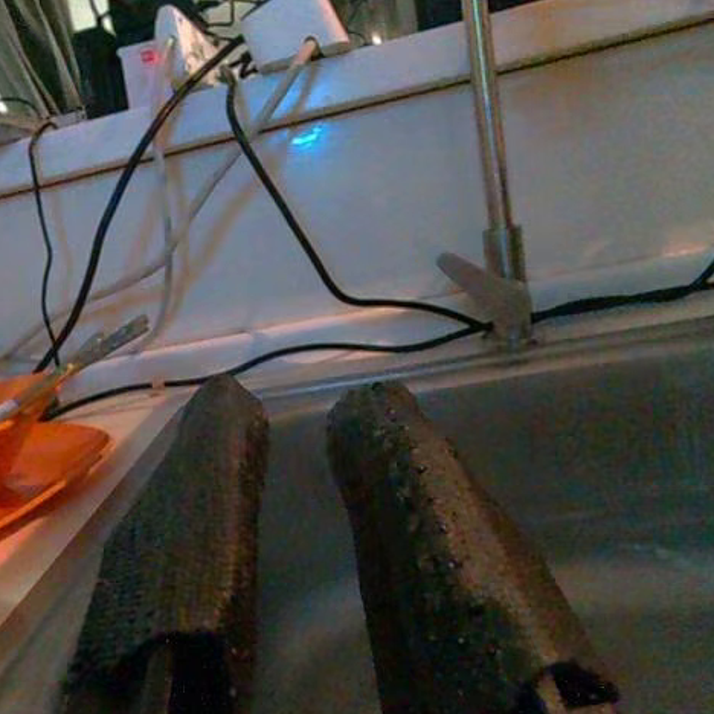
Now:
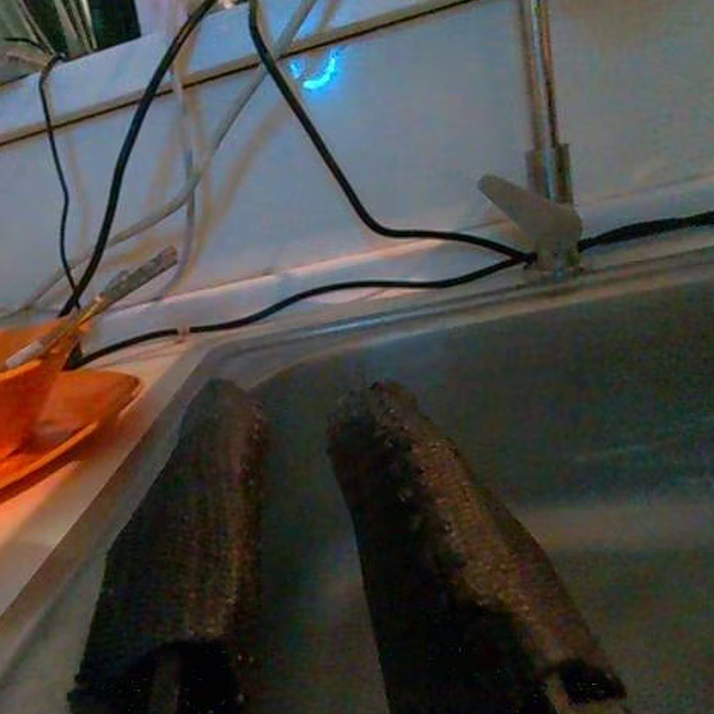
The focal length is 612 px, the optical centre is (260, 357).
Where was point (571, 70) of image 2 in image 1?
[525, 157]
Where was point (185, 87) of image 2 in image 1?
[166, 156]
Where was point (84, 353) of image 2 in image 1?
[61, 403]
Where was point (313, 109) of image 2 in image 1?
[288, 181]
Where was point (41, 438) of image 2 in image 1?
[13, 492]
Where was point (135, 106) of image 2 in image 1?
[119, 171]
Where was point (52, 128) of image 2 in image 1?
[39, 188]
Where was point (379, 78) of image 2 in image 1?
[348, 157]
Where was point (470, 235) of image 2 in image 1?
[432, 305]
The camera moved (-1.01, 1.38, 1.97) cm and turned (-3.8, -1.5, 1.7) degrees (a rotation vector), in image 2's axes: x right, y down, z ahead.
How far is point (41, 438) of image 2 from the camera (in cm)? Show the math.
Match in image 1: (13, 492)
Lens distortion: small
Corrected for the turn = (13, 492) rotated by (3.8, 1.5, -1.7) degrees = (38, 456)
Parallax in y = 456 - 438 = 18 px
Pixels from centre = 456 - 357 = 99 px
Depth = (focal length × move down - pixels from centre × move ahead) / parallax = (612 × 1.38 - 99 × 1.97) / 18 = (844.56 - 195.03) / 18 = 649.53 / 18 = 36.1 cm
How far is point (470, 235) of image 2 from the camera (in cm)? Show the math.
Match in image 1: (432, 305)
Lens distortion: small
Corrected for the turn = (432, 305) rotated by (3.8, 1.5, -1.7) degrees = (449, 258)
Parallax in y = 258 - 235 = 23 px
Pixels from centre = 258 - 357 = -99 px
Depth = (focal length × move down - pixels from centre × move ahead) / parallax = (612 × 1.38 - (-99) × 1.97) / 23 = (844.56 - (-195.03)) / 23 = 1039.59 / 23 = 45.2 cm
